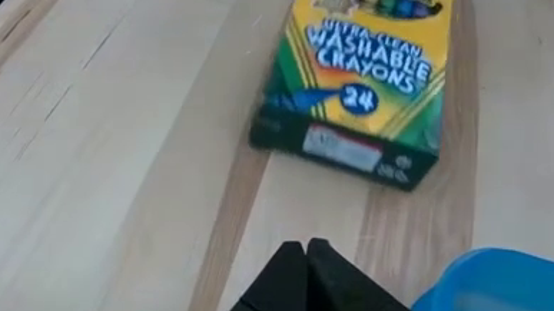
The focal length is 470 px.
Please report the distance between the lens and the surface at <145, 135>. [inches] Digits only.

7.4

Please report the distance between the lens and the surface at <458, 283>. [inches] Digits only.

5.9

Please report the distance between the lens and the surface at <20, 69>. [inches] Digits only.

7.6

Please report the distance between the lens and the surface at <141, 75>. [inches] Digits only.

8.0

Please report the distance between the lens and the surface at <398, 89>. [inches] Digits only.

7.3

Please report the distance between the lens and the surface at <475, 63>. [inches] Digits only.

9.8

Next, the distance between the surface at <458, 283> and the surface at <145, 135>. [inches] Digits only.

5.1

